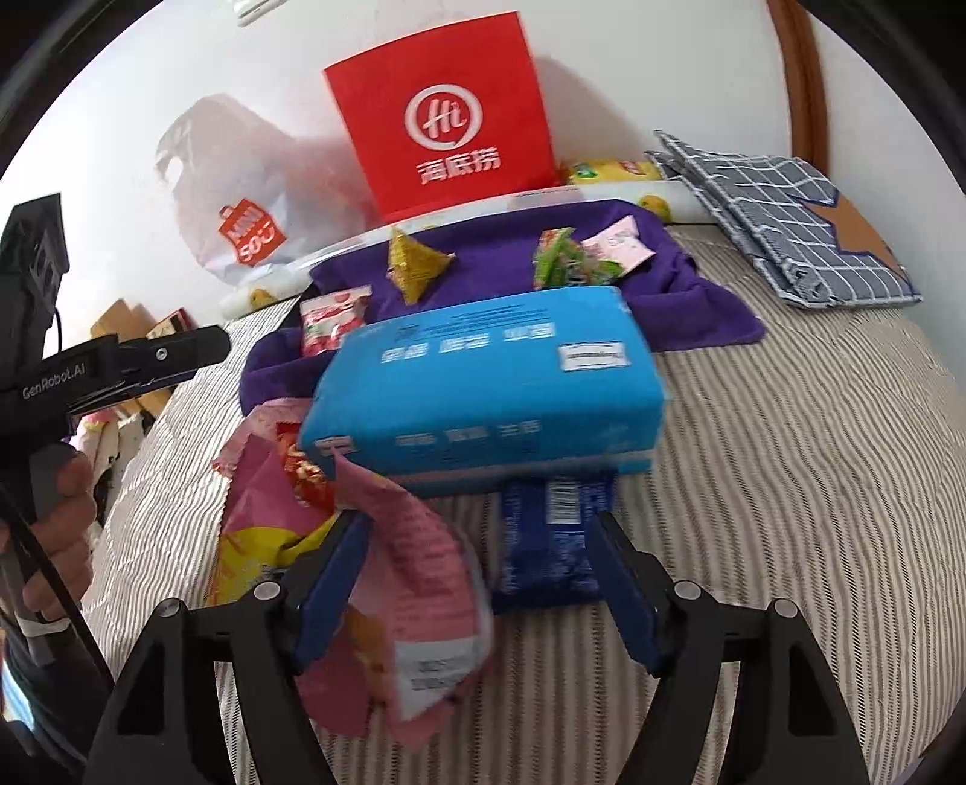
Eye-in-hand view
### Does the blue box located at column 460, row 399 measure over 20 centimetres across? (Y/N)
N

### In the camera's frame, what displacement brings the blue box located at column 460, row 399 to where the blue snack packet located at column 544, row 570 is? Give left/right, up/down and forward/back. Use cm.
right 3 centimetres, down 6 centimetres, back 1 centimetre

